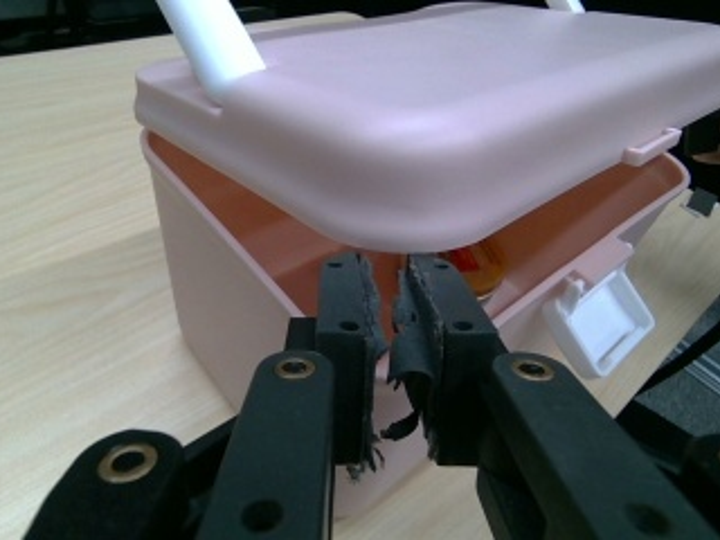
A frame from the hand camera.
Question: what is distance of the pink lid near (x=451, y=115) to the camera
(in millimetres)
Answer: 96 mm

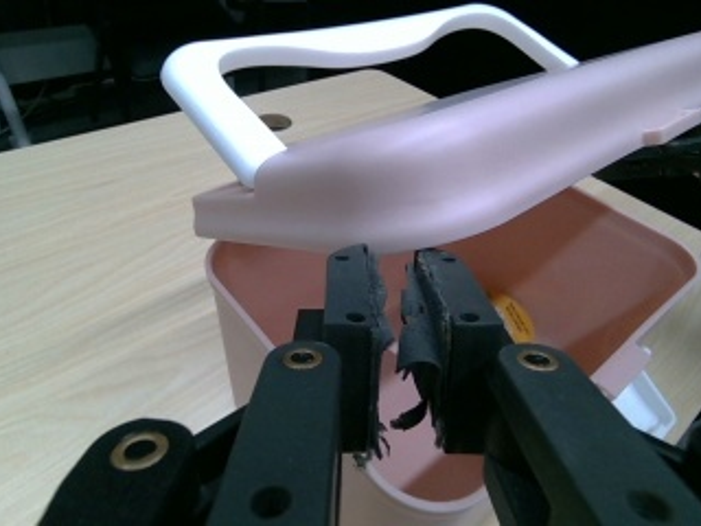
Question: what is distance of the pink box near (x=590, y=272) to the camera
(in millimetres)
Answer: 299 mm

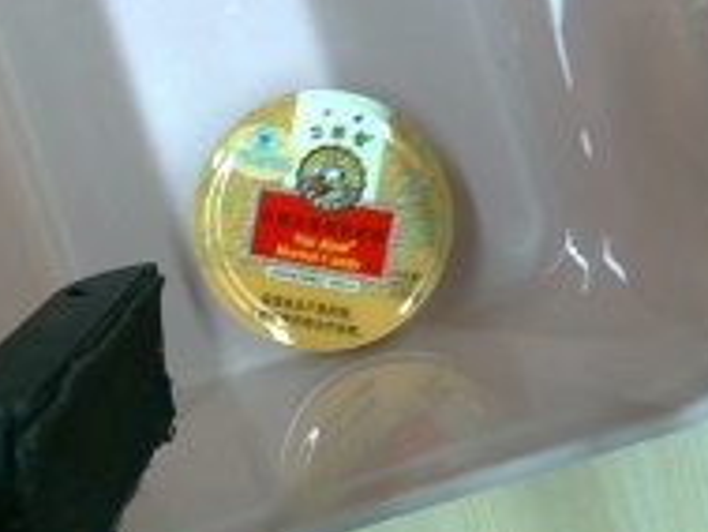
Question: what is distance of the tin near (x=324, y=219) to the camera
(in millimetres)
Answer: 218 mm

